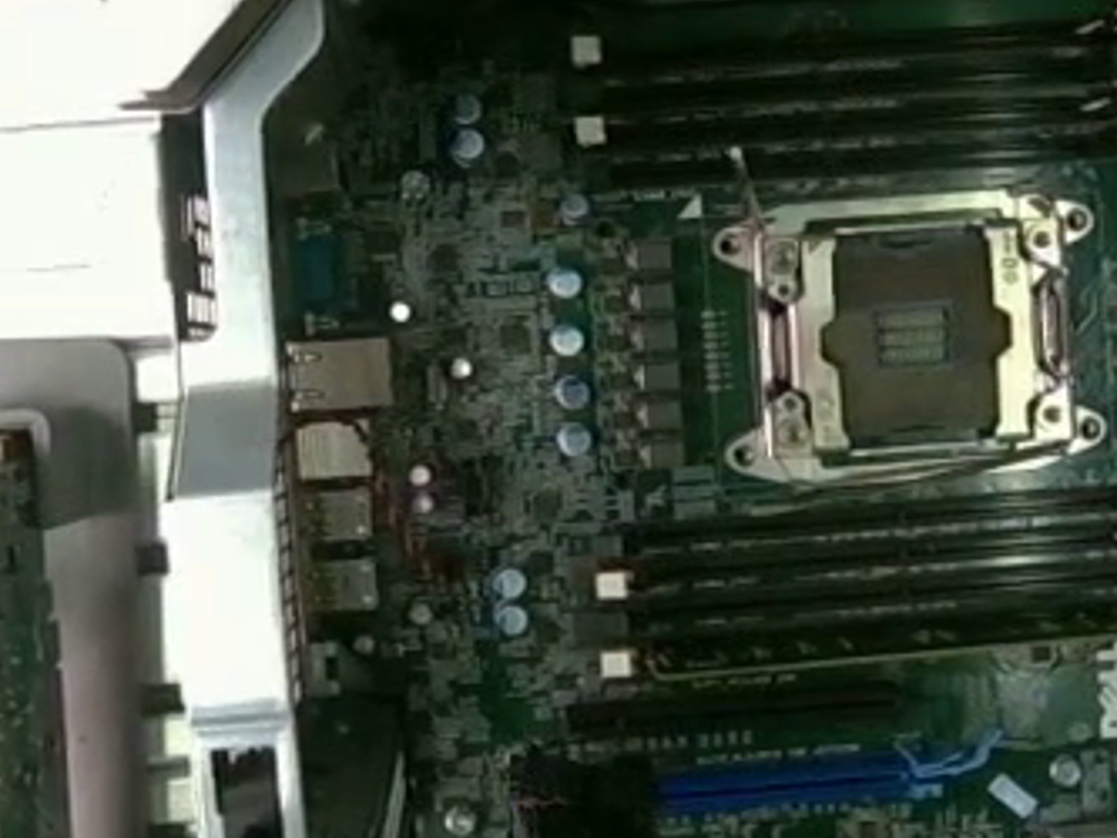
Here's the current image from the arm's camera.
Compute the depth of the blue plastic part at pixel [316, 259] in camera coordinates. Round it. 34 centimetres.
